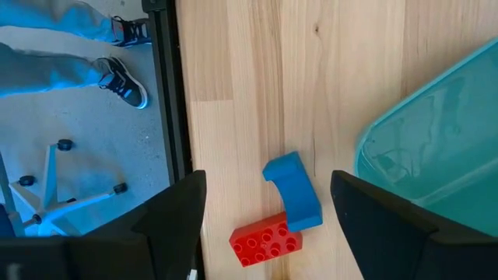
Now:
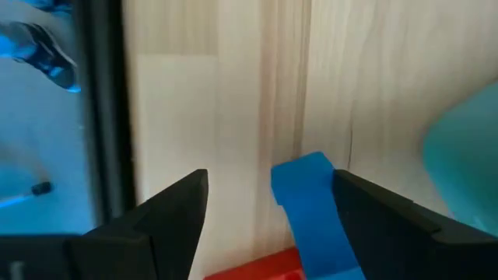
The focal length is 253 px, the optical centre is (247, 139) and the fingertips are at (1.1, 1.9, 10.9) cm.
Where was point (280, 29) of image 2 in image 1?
[266, 78]
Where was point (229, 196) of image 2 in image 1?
[245, 179]
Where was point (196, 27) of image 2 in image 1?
[220, 85]
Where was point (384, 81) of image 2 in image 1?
[329, 106]
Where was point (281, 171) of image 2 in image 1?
[273, 163]
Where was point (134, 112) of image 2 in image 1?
[191, 135]
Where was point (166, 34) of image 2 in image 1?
[205, 90]
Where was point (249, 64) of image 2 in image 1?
[250, 102]
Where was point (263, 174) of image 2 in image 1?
[263, 166]
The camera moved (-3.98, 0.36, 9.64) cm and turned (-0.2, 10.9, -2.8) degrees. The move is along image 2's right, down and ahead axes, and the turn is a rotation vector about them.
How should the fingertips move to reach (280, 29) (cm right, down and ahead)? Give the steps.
In image 1: (266, 78)
Lens distortion: small
Without the rotation = (266, 78) rotated by (0.2, -10.9, 2.8) degrees = (221, 77)
Shift in x = 221 - 280 = -59 px
Pixels from centre = 221 - 247 = -26 px
Depth = (focal length * move right - pixels from centre * move ahead) / shift = (253 * (-3.98) - (-26) * 9.64) / (-59) = (-1006.94 - (-250.64)) / (-59) = -756.3 / (-59) = 12.8 cm
Right of the camera = (x - centre x) * depth / focal length = (280 - 247) * 12.8 / 253 = 1.7 cm
Down from the camera = (y - centre y) * depth / focal length = (29 - 139) * 12.8 / 253 = -5.6 cm
From the fingertips = (right, down, depth) - fingertips = (1.7, -5.6, 12.8) - (1.1, 1.9, 10.9) = (0.6, -7.5, 1.9) cm
If I closed now, would that point be between the fingertips? no
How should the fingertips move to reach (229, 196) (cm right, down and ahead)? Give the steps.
In image 1: (245, 179)
Lens distortion: small
Without the rotation = (245, 179) rotated by (0.2, -10.9, 2.8) degrees = (194, 178)
Shift in x = 194 - 229 = -35 px
Pixels from centre = 194 - 247 = -53 px
Depth = (focal length * move right - pixels from centre * move ahead) / shift = (253 * (-3.98) - (-53) * 9.64) / (-35) = (-1006.94 - (-510.92)) / (-35) = -496.02 / (-35) = 14.2 cm
Right of the camera = (x - centre x) * depth / focal length = (229 - 247) * 14.2 / 253 = -1.0 cm
Down from the camera = (y - centre y) * depth / focal length = (196 - 139) * 14.2 / 253 = 3.2 cm
From the fingertips = (right, down, depth) - fingertips = (-1.0, 3.2, 14.2) - (1.1, 1.9, 10.9) = (-2.1, 1.3, 3.3) cm
If I closed now, would that point be between the fingertips? no
